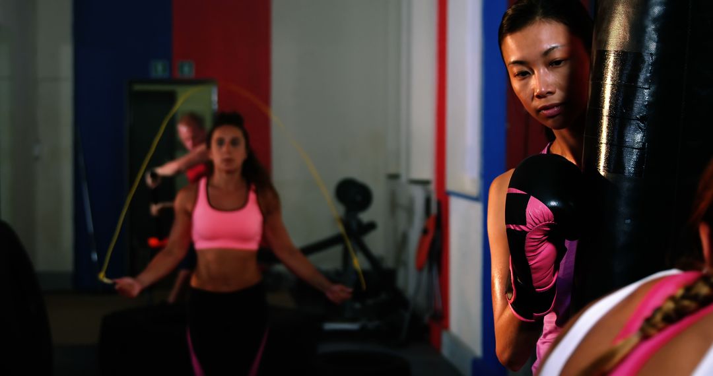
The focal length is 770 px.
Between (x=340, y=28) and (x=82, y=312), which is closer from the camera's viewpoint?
(x=82, y=312)

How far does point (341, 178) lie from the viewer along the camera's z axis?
725cm

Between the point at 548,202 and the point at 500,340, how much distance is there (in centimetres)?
33

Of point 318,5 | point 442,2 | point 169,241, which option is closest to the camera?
point 169,241

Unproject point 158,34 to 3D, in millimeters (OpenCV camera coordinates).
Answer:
(-1797, -1395, 6957)

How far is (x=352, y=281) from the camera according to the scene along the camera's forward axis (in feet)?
18.4

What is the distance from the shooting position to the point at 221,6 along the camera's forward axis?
7.07 metres

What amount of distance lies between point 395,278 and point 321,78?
79.8 inches

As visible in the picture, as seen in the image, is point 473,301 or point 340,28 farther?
point 340,28

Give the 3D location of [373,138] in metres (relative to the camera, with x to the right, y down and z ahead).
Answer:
(0.16, -0.48, 7.31)

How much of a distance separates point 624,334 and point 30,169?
695cm

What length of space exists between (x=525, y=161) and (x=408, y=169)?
5.54m

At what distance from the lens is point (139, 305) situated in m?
6.38

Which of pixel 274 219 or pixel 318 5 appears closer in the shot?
pixel 274 219

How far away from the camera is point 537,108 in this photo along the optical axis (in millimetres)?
1154

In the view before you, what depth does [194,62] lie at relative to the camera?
23.0 ft

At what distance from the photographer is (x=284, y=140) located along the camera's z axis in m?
7.19

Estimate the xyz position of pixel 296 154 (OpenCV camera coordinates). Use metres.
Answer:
(-0.57, -0.32, 7.24)

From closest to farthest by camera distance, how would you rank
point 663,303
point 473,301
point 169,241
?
point 663,303, point 169,241, point 473,301

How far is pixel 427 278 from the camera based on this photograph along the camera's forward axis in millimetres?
5465

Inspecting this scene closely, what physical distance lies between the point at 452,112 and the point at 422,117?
4.63ft

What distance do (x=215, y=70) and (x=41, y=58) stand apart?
1.54 meters

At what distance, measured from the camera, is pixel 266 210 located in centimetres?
315
